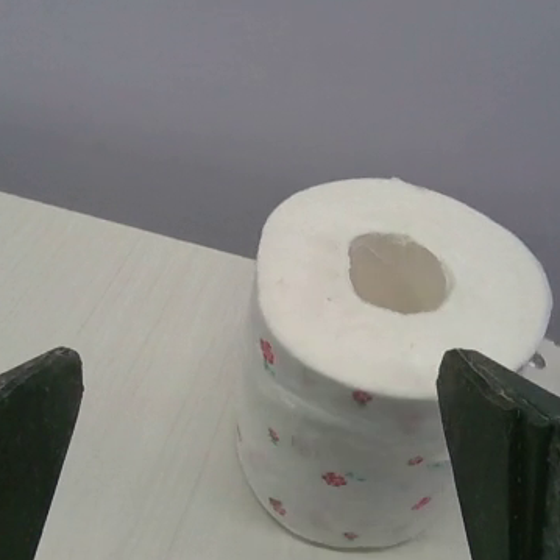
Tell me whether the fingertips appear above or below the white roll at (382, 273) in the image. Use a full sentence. In the image, the fingertips are below the white roll at (382, 273).
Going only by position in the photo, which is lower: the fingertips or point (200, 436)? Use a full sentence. In the photo, point (200, 436) appears lower than the fingertips.
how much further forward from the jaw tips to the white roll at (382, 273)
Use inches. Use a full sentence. Looking down the gripper's axis, the fingertips are behind the white roll at (382, 273) by 2.7 inches.
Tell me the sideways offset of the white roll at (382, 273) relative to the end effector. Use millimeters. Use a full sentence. For the fingers to line up with the white roll at (382, 273), the hand should shift 43 millimeters right.
